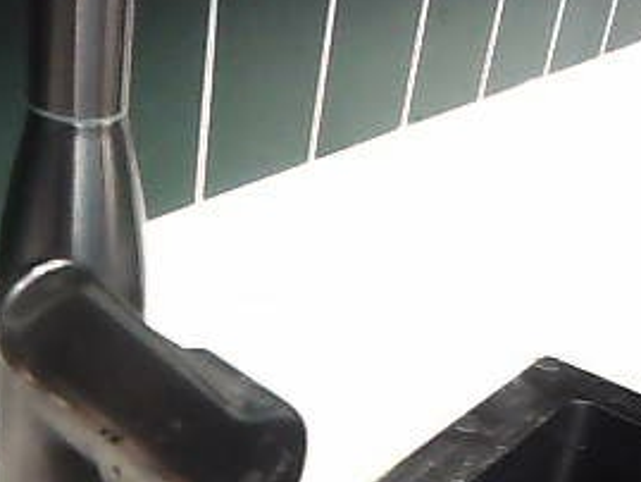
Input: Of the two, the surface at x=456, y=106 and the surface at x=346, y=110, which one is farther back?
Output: the surface at x=456, y=106
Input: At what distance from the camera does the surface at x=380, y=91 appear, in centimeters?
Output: approximately 52.5 centimeters
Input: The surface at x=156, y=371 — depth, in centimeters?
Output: approximately 21.6 centimeters
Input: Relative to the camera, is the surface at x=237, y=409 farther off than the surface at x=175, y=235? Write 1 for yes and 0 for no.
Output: 0
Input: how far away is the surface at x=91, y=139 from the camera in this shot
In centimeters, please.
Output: approximately 25.4 centimeters
